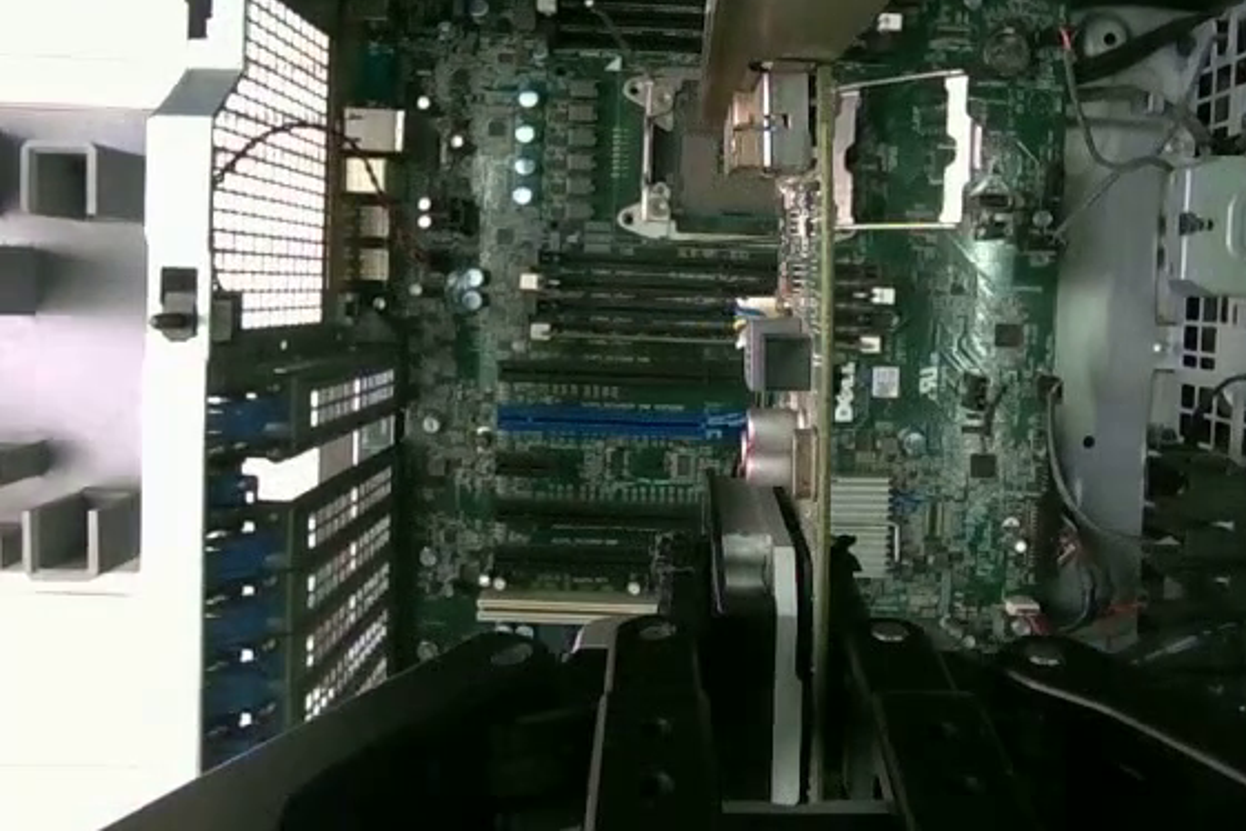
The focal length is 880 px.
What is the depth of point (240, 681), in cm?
26.2
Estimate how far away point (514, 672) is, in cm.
9.6
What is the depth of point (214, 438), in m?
0.255
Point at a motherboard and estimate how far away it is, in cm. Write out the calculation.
Pixel: (574, 274)
Opposite edges: (363, 301), (1053, 301)
Size in the image = 1053 - 363 = 690 px
Actual size: about 29.9 cm
Distance = focal length * actual size / size in the image = 880 * 29.9 / 690 = 38.1 cm
